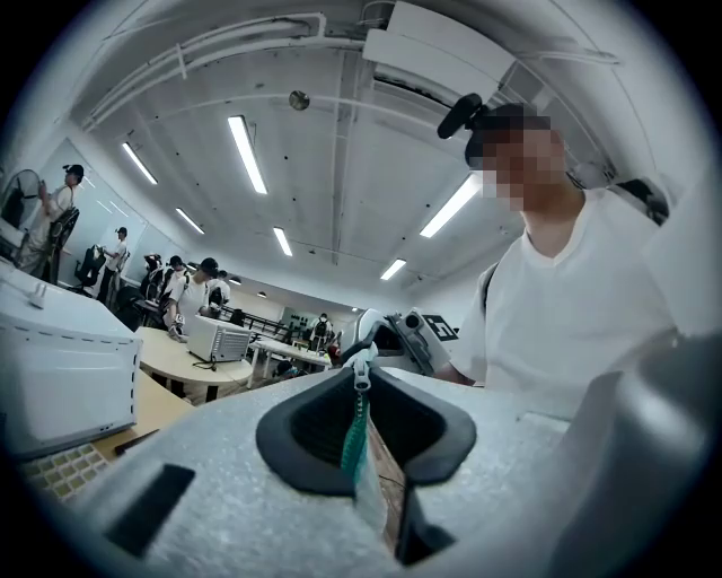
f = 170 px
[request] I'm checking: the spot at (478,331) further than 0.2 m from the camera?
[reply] yes
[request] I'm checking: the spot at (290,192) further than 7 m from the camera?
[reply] no
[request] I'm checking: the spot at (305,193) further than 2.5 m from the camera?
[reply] yes
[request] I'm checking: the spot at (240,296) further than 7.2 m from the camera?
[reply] no
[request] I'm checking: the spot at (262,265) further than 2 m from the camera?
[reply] yes
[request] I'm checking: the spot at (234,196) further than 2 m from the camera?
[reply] yes
